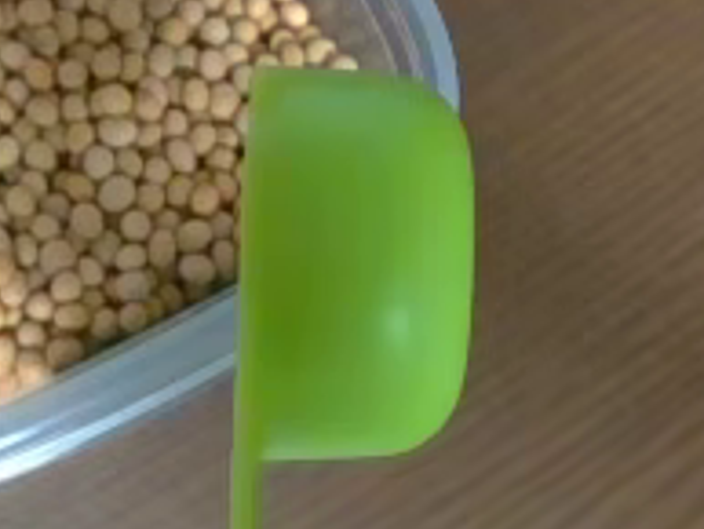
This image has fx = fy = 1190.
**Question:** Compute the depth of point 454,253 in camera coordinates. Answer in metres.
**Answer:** 0.116 m

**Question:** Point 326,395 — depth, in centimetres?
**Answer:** 11.2 cm

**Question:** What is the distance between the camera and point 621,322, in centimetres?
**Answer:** 30.8 cm

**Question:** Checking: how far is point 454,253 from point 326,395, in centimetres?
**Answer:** 1.9 cm

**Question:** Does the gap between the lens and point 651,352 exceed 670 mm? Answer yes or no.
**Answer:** No

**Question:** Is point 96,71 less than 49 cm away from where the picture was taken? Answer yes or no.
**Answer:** Yes

